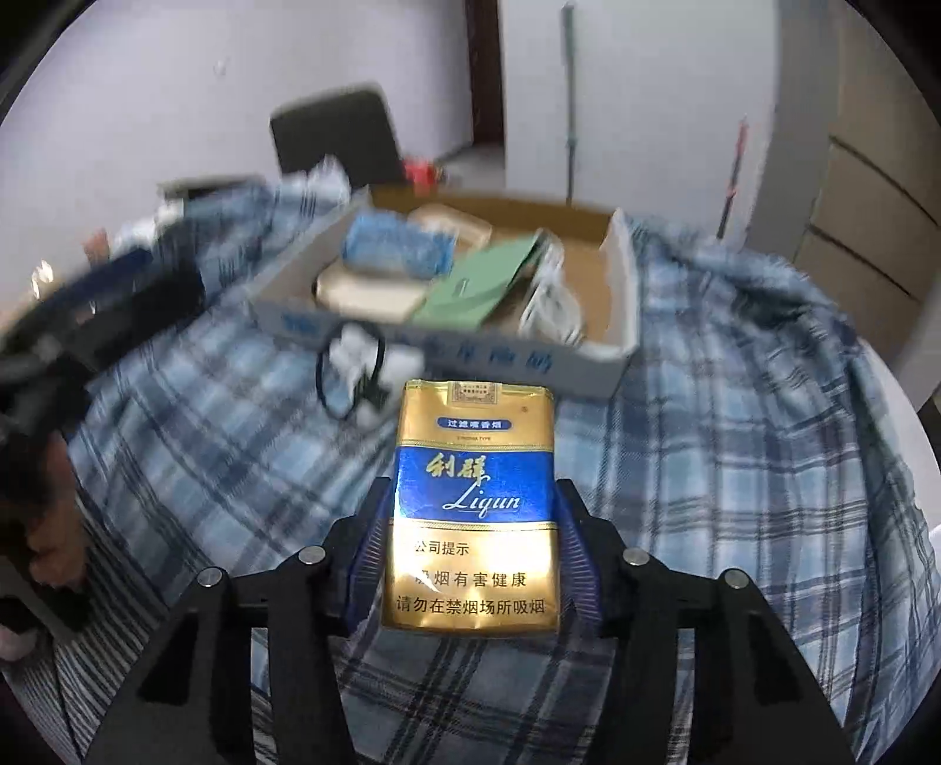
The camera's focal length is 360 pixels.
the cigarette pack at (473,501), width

Roughly 4.9 centimeters

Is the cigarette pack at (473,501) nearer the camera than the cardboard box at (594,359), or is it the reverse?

The cigarette pack

